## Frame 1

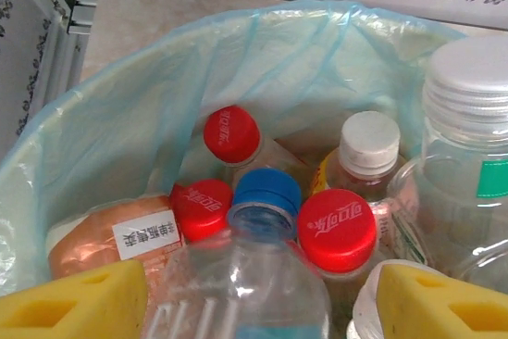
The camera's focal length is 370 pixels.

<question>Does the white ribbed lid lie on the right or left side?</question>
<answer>right</answer>
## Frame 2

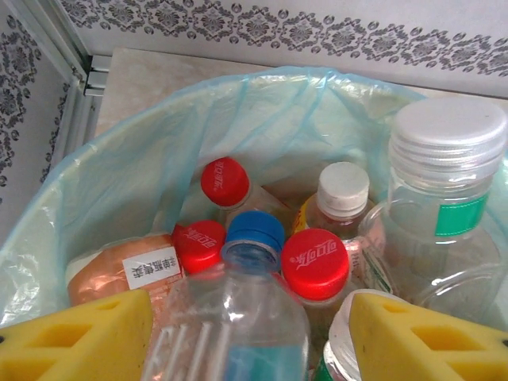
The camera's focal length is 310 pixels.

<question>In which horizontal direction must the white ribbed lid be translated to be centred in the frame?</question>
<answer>left</answer>
